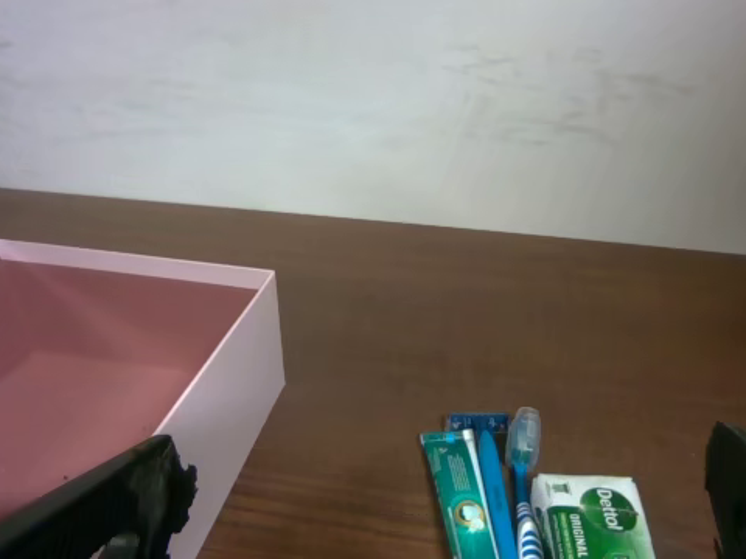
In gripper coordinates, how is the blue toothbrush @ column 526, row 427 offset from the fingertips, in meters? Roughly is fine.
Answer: right by 0.06 m; down by 0.14 m; forward by 0.17 m
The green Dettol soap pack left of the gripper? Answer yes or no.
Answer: no
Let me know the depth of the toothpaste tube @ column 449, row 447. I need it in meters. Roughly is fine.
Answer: 0.31 m
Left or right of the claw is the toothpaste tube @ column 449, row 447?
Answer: right
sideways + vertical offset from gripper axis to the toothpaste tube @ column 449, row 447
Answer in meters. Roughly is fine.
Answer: right by 0.02 m; down by 0.15 m
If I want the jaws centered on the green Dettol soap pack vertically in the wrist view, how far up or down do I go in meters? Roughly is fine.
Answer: down by 0.14 m
